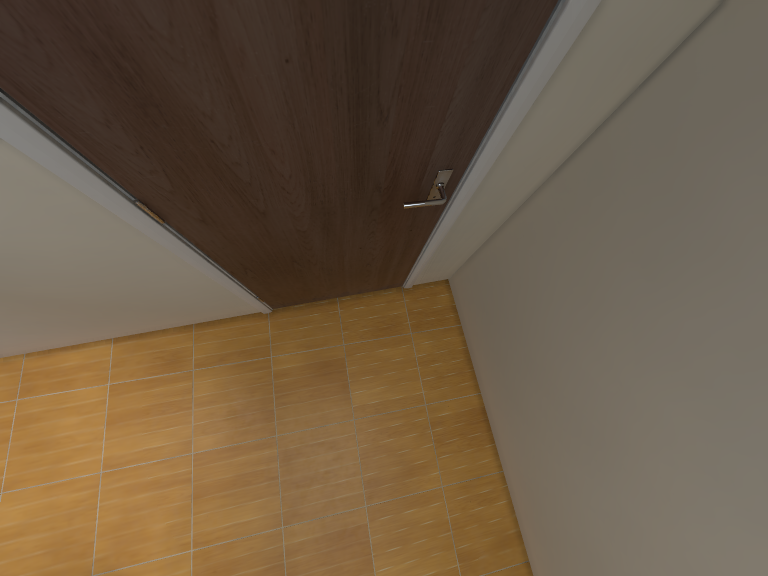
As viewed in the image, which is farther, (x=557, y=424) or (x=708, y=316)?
(x=557, y=424)

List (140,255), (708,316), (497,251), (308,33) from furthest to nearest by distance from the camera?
(497,251)
(140,255)
(708,316)
(308,33)

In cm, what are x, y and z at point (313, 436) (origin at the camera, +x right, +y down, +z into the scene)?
(-37.1, 78.1, 148.2)

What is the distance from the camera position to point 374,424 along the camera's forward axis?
1.528 meters

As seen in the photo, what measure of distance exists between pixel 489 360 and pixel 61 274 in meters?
1.678

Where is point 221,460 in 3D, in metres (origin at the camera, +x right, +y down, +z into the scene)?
(-0.813, 0.863, 1.410)

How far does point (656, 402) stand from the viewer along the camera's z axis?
0.679m

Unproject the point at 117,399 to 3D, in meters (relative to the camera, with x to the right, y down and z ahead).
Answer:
(-1.362, 0.570, 1.441)

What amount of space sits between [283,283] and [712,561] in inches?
58.65

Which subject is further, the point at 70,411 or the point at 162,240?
the point at 70,411

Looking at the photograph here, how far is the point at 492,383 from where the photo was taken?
147.6cm

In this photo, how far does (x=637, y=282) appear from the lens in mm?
674

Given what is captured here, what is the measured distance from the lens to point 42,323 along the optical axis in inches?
44.78

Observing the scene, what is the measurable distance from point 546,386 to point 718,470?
19.15 inches

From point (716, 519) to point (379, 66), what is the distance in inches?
43.99

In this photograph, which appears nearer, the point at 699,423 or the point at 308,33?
the point at 308,33

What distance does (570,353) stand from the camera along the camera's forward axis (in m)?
0.918

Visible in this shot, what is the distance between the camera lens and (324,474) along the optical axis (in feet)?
4.714

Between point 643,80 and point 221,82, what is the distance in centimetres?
81.5

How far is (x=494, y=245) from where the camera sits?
4.065 ft

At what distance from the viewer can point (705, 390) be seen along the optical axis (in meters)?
0.579

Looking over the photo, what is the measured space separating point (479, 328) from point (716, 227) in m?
1.051

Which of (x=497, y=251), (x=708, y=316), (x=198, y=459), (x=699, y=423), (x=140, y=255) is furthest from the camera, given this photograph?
(x=198, y=459)
